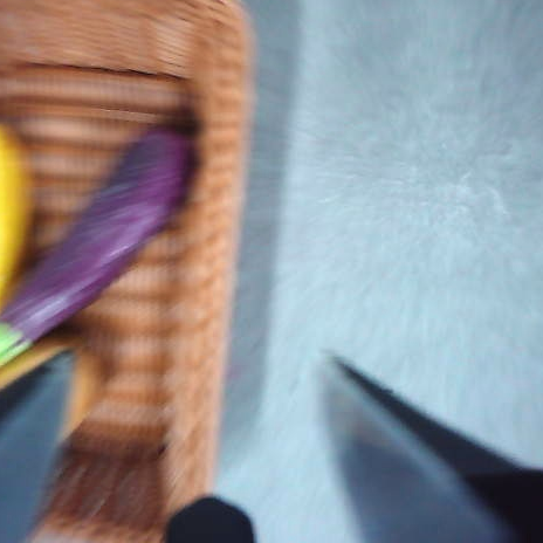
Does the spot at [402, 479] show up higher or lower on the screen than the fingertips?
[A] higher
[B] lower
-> [B] lower
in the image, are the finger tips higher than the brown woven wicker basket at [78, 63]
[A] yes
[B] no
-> [B] no
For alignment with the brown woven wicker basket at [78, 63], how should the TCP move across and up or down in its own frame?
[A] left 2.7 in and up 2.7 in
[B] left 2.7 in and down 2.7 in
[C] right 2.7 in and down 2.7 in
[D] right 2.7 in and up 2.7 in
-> [A] left 2.7 in and up 2.7 in
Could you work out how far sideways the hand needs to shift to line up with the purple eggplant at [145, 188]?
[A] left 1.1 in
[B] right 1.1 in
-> [A] left 1.1 in
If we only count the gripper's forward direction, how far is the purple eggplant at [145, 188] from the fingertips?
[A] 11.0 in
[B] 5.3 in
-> [B] 5.3 in
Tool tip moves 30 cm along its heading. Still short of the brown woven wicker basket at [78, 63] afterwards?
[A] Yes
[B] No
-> [B] No
